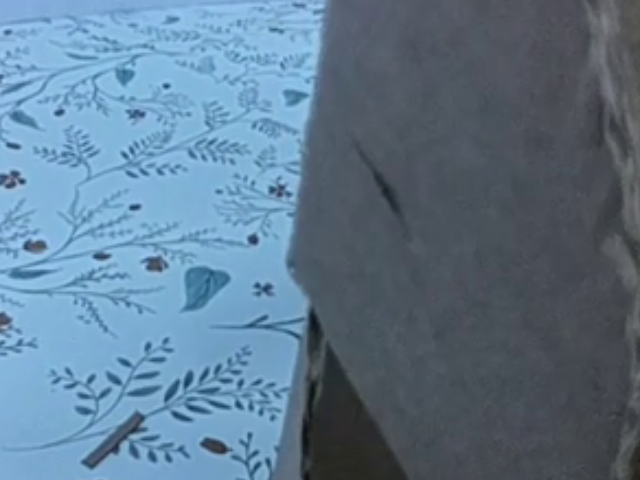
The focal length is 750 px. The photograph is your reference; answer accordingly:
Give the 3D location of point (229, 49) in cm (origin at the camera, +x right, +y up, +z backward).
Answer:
(-7.1, 14.9, -56.7)

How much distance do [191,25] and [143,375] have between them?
1.339ft

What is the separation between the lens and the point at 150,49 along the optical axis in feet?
1.777

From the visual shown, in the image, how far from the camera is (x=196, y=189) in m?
0.386

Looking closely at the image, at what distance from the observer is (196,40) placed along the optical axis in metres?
0.570

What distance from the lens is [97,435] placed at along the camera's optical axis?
0.242m

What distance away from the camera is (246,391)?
0.903 feet

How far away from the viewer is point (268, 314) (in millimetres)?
315

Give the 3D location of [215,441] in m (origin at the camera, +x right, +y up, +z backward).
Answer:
(-0.036, -0.070, -0.252)

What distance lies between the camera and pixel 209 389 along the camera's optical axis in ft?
0.892

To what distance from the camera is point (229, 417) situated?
26.2cm

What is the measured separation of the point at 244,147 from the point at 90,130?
9.1cm

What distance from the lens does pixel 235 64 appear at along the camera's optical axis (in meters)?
0.542

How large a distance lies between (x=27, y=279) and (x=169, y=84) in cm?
22.9

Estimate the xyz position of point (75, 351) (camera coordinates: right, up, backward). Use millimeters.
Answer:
(-93, -43, -273)
